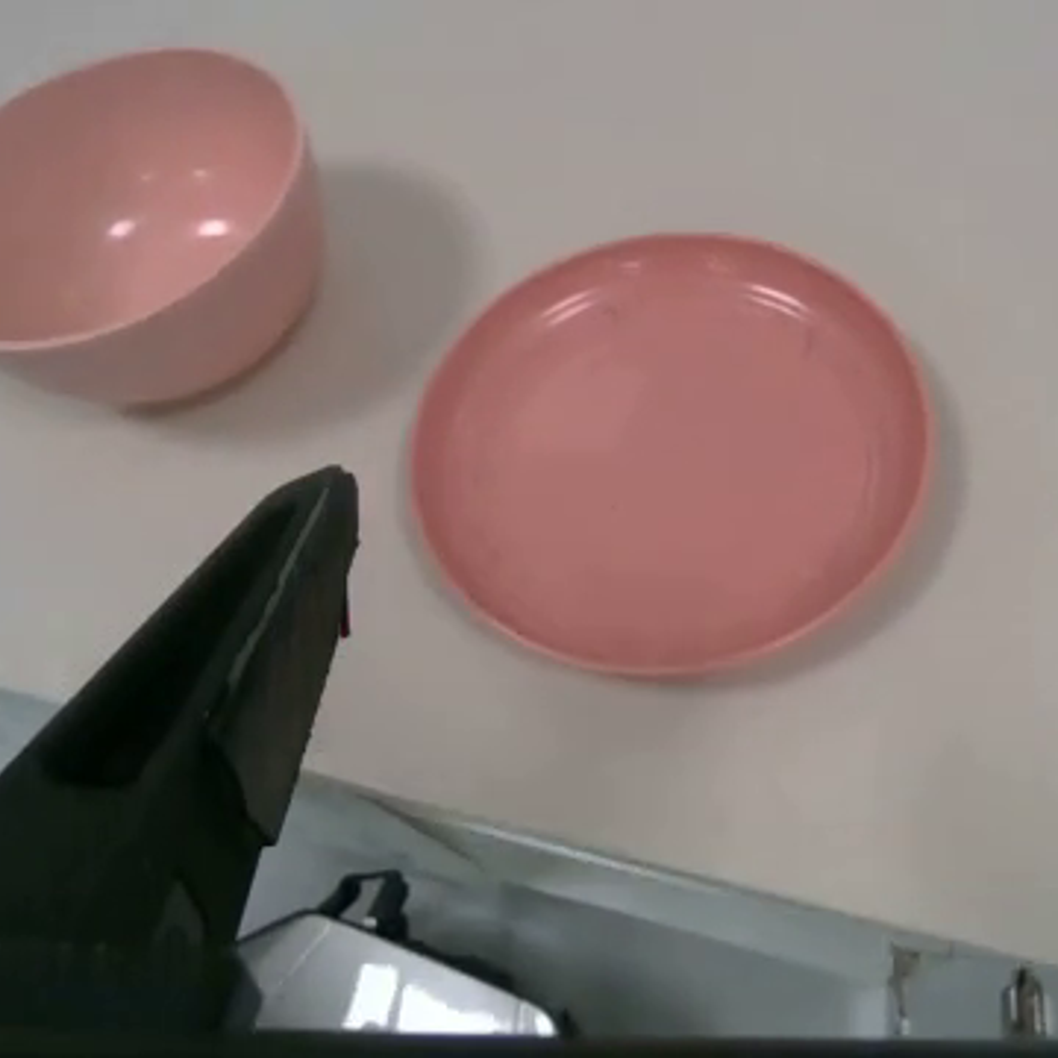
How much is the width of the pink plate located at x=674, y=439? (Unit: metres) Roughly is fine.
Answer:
Something like 0.18 m.
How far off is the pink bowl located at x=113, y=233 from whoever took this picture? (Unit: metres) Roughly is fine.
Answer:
Its depth is about 0.40 m.
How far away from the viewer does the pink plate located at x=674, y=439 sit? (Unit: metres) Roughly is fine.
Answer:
About 0.37 m.
